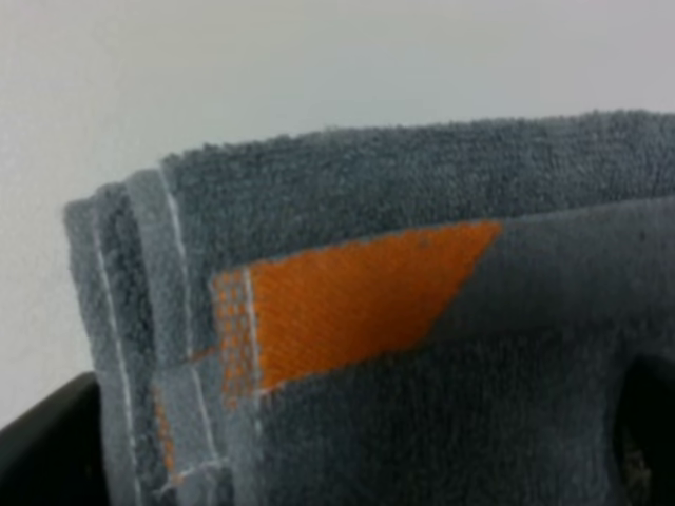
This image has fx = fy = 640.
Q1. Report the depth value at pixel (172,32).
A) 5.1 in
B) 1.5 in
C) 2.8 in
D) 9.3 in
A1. A

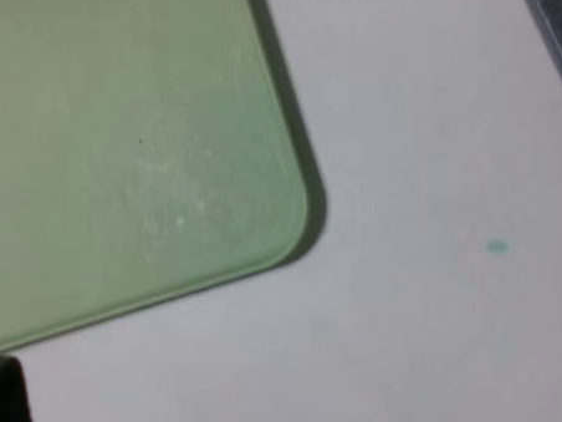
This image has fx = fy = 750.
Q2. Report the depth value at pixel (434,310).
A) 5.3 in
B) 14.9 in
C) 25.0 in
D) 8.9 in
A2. B

